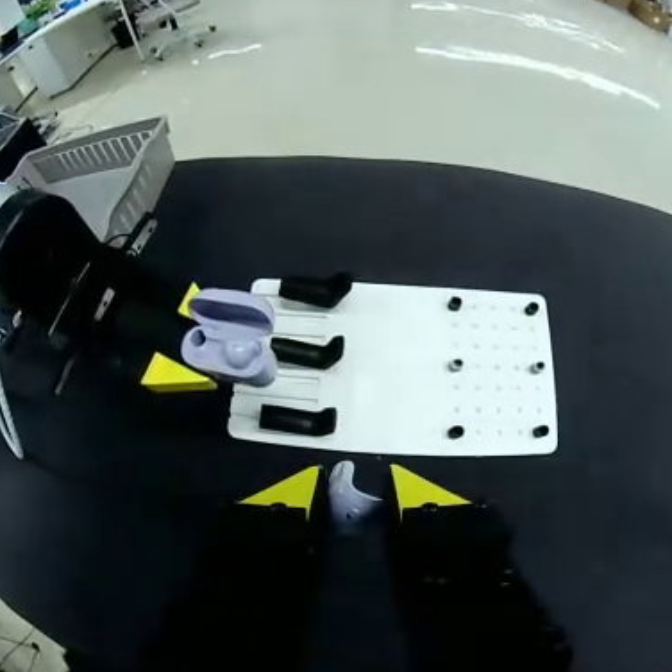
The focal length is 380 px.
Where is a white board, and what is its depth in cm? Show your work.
Pixel: (395, 392)
Opposite edges: (392, 452), (401, 286)
Size in pixels = sqrt((401 - 392)**2 + (452 - 286)**2) = 166 px
Real size ~ 15.5 cm
Distance from the camera = focal length * real size / size in pixels = 380 * 15.5 / 166 = 35.5 cm
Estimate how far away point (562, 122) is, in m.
1.552
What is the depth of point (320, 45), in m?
1.891
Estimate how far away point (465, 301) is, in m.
0.357
